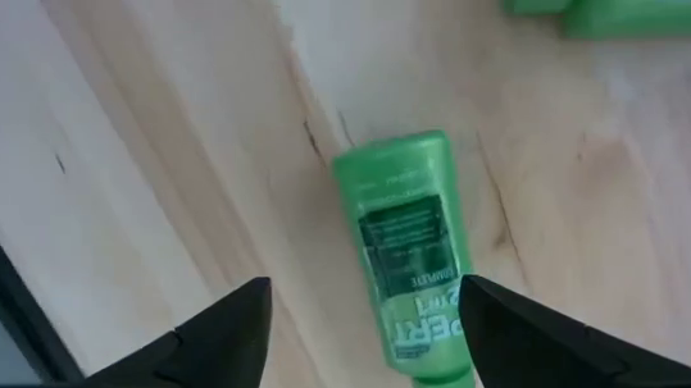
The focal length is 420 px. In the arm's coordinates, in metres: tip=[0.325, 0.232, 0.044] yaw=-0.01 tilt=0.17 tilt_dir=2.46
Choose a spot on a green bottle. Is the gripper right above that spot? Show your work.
Green bottle: at (408, 295)
Going straight down, the gripper lands at: (379, 271)
Gap right in the image ~ 0.009 m
Gap up in the image ~ -0.007 m
Image right, in the arm's axes = (cos(yaw), sin(yaw)) = (cos(-0.01), sin(-0.01)) = (1.000, -0.010)
Image up, in the arm's axes = (-sin(yaw), cos(yaw)) = (0.010, 1.000)
Move = gap right * image right + gap up * image up = 0.009 * (1.000, -0.010) + (-0.007) * (0.010, 1.000) = (0.009, -0.007) m
New position = tip + move = (0.325, 0.232) + (0.009, -0.007) = (0.334, 0.225) m
Length of the move = sqrt(0.009**2 + (-0.007)**2) = 0.011 m
Lined up (within 0.02 m)? 0.011 < 0.02, so yes
